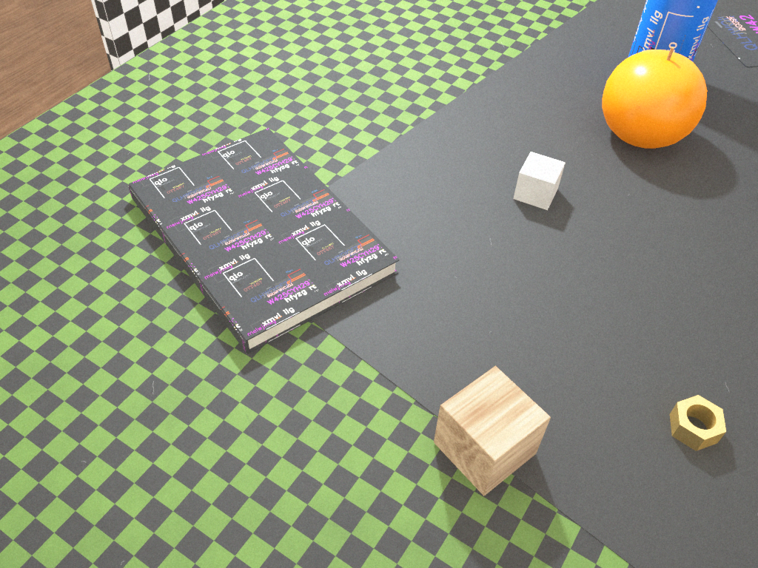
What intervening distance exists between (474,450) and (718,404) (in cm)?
16.6

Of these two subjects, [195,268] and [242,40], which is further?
[242,40]

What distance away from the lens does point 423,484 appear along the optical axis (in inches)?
15.83

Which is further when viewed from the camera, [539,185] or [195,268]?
[539,185]

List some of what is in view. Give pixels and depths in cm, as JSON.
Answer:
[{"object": "book", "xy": [262, 237], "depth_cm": 50.0}]

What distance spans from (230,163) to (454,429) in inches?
10.92

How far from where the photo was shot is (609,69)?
670 mm

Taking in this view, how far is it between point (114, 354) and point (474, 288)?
23.5 centimetres

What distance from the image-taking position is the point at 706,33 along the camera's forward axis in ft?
2.347

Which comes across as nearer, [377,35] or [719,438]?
[719,438]

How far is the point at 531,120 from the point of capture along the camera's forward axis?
61.6cm

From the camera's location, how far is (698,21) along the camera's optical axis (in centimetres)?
59.0

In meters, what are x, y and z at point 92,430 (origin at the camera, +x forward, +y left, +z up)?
(0.417, 0.163, -0.083)

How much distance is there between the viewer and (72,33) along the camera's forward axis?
233.8cm

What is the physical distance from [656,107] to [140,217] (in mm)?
388

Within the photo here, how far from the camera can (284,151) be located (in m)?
0.559

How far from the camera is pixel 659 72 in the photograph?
54.6cm

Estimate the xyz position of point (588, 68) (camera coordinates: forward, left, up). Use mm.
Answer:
(670, -191, 197)
